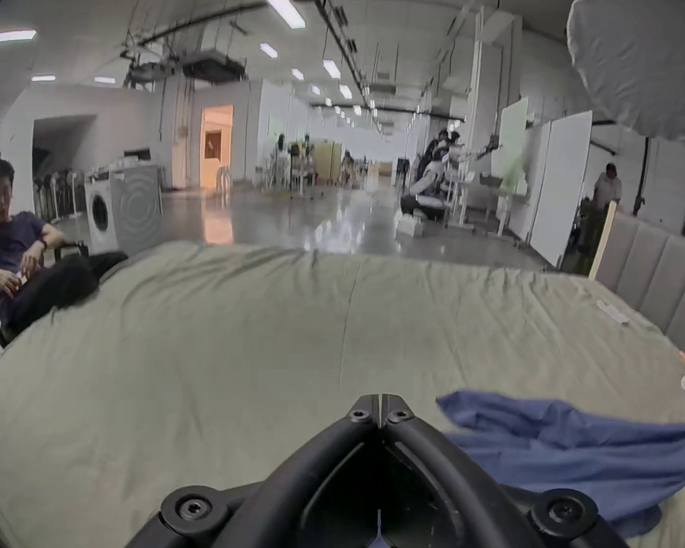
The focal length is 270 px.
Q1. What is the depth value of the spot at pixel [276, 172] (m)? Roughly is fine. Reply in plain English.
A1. 6.2 meters, roughly.

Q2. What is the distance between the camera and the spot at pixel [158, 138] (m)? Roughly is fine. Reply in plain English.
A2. Around 5.5 meters.

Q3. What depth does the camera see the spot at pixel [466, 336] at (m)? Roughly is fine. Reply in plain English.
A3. The spot at pixel [466, 336] sits about 0.5 meters away.

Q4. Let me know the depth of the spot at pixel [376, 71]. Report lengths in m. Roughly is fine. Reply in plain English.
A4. I'd estimate 6.2 meters.

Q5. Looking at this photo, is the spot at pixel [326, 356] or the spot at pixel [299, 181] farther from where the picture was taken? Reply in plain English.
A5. The spot at pixel [299, 181] is further.

